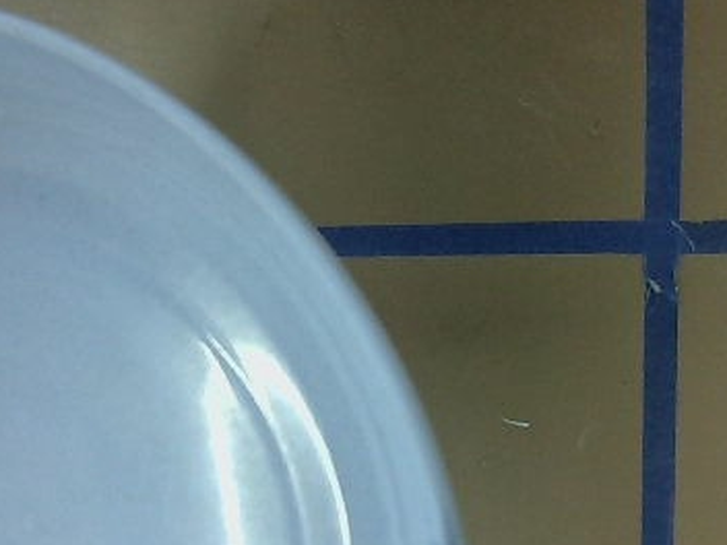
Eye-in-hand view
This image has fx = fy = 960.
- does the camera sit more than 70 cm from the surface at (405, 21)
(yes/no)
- No.
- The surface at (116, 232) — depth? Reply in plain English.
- Looks like 17.7 cm.
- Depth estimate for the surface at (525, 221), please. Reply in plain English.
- It's about 28.4 cm away.
